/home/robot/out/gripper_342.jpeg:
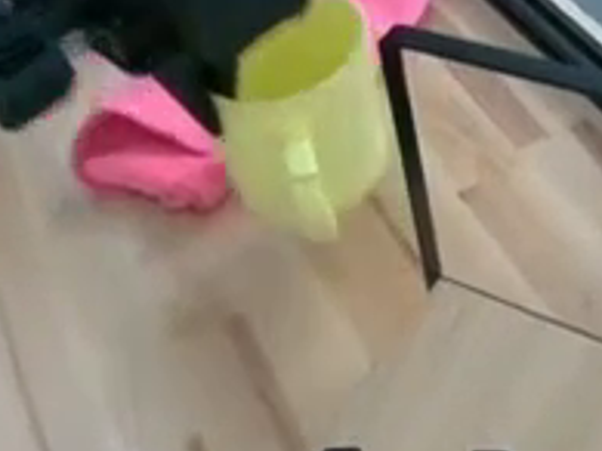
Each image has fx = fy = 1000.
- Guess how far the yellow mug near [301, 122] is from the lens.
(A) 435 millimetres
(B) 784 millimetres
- A
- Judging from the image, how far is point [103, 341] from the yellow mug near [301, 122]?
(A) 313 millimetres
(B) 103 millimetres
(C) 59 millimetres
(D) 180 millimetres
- D
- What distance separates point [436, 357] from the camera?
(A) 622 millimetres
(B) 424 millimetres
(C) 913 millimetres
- B
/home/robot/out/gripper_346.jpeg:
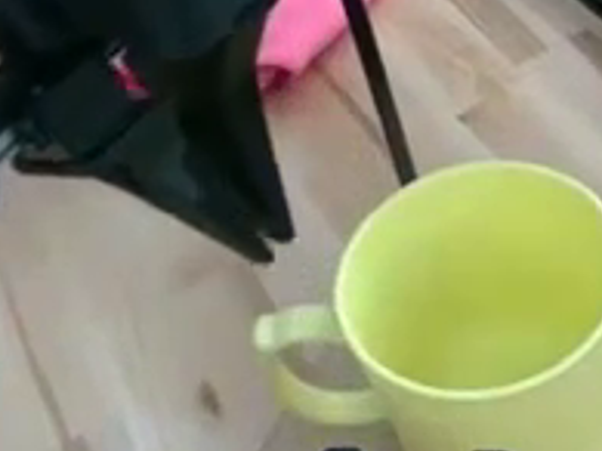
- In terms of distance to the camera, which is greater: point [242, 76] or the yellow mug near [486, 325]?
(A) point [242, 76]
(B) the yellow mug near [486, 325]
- B
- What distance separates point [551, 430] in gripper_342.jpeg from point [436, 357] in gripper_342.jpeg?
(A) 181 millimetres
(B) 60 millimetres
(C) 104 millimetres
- B
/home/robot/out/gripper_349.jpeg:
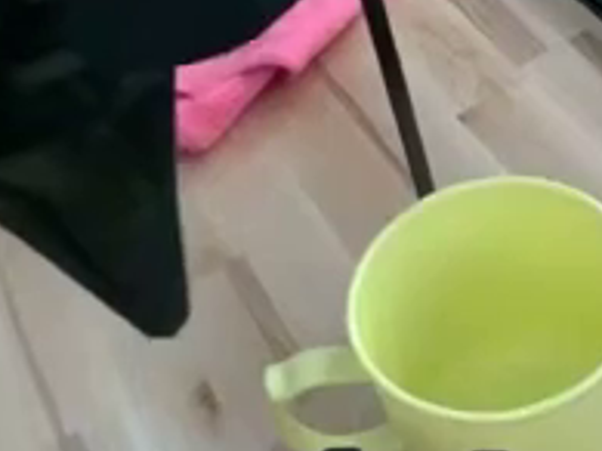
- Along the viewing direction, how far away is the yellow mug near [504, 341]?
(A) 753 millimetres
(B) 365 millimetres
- B
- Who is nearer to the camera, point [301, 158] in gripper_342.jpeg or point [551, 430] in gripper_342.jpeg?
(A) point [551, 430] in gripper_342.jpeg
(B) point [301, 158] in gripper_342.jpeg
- A
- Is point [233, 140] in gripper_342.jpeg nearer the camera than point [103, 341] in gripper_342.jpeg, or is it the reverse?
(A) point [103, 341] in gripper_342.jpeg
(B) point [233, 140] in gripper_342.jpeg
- B
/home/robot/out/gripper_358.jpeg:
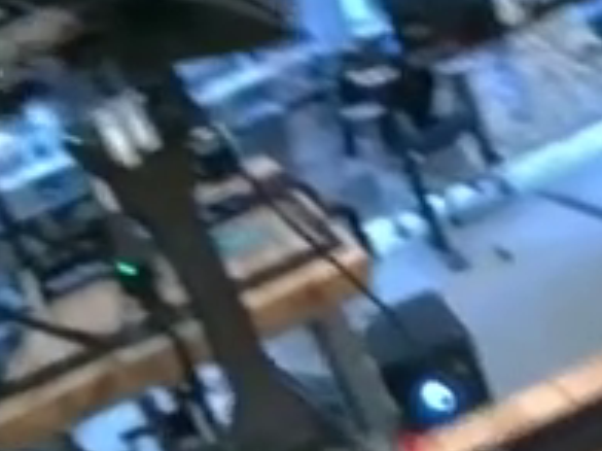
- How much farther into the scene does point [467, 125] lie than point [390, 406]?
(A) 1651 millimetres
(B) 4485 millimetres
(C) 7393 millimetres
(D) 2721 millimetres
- D
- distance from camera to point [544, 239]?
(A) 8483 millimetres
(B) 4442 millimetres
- B
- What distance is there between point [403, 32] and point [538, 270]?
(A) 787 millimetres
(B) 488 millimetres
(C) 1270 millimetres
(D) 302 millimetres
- C
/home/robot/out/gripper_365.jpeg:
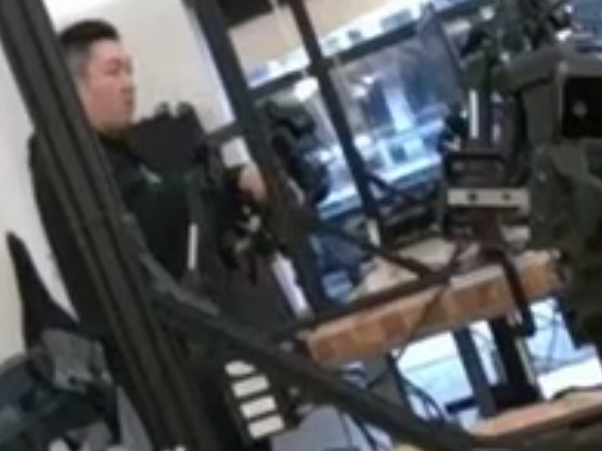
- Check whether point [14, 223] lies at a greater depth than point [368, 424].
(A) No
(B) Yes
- B
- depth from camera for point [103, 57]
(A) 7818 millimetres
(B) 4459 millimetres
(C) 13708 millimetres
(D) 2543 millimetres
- D
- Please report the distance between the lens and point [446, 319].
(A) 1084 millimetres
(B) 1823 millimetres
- B
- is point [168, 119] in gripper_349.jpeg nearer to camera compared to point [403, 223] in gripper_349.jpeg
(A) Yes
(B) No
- A
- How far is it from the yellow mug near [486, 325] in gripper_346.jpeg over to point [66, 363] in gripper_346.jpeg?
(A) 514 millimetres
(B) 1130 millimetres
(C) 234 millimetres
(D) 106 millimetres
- C
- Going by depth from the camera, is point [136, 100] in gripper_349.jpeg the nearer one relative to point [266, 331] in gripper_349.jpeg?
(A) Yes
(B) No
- A
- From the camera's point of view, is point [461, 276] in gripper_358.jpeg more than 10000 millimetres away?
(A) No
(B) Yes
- A
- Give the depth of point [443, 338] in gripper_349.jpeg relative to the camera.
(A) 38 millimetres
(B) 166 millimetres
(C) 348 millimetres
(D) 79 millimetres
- C
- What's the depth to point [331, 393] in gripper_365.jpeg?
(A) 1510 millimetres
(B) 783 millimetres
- B
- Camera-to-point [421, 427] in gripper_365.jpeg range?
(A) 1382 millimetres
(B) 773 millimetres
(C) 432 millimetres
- B
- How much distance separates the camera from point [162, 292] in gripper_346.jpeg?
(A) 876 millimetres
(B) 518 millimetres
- B
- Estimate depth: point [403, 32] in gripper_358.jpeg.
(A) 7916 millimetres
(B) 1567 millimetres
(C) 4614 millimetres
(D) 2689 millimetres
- C
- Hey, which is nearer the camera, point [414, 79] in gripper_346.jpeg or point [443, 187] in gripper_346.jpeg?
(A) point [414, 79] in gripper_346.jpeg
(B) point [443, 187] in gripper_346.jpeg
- B
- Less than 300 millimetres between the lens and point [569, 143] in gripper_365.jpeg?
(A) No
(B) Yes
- A
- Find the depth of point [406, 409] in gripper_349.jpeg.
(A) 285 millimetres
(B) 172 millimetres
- A
